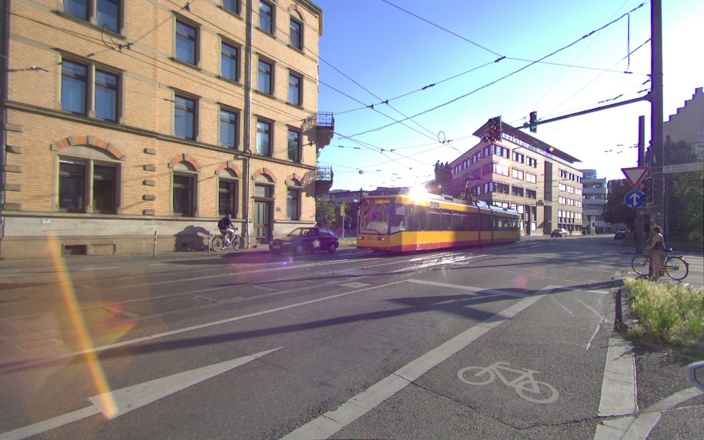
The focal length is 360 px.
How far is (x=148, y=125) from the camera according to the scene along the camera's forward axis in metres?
15.5

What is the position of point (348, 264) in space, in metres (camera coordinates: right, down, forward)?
(-0.23, 1.42, 12.67)

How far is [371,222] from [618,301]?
12195 millimetres

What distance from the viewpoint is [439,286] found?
334 inches

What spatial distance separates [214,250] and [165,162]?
4381mm

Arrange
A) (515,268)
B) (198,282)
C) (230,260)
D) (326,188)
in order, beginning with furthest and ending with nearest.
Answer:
(326,188) > (230,260) > (515,268) > (198,282)

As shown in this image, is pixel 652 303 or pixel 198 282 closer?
pixel 652 303

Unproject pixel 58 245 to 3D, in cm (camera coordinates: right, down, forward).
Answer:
(-1061, 80, 1295)

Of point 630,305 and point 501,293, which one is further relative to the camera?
point 501,293

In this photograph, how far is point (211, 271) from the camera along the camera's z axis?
10430mm

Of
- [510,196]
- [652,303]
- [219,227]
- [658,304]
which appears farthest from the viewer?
[510,196]

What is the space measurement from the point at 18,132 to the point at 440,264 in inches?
592

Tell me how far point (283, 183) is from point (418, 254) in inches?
376

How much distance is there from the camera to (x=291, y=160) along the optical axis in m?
22.2

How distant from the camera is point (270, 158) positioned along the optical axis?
2104 centimetres

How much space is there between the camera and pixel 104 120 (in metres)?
14.0

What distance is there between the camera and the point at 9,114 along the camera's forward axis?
11.9 metres

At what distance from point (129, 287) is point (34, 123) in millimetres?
9185

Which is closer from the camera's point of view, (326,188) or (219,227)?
(219,227)

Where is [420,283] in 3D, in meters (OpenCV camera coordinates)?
(1.61, 1.42, 8.83)

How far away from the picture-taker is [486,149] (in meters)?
71.2

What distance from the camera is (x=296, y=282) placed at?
8.63 meters

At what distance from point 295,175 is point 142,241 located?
984 cm
